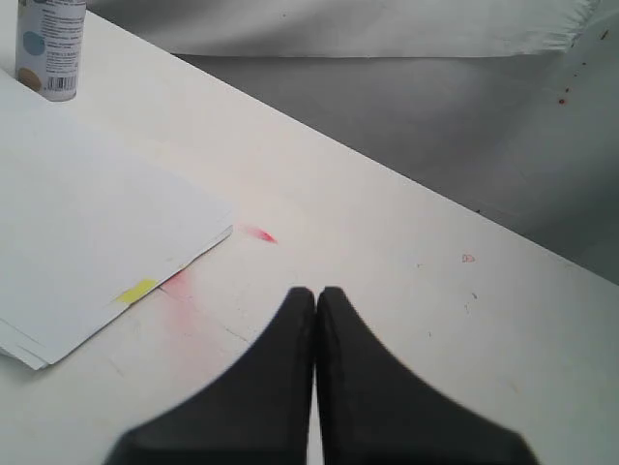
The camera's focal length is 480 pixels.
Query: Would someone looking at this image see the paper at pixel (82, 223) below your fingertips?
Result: no
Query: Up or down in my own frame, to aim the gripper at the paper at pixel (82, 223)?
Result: down
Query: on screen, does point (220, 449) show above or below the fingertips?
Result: below
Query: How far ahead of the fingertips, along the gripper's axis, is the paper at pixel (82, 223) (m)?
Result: 0.249m
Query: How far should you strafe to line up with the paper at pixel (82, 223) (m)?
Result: left 0.175m
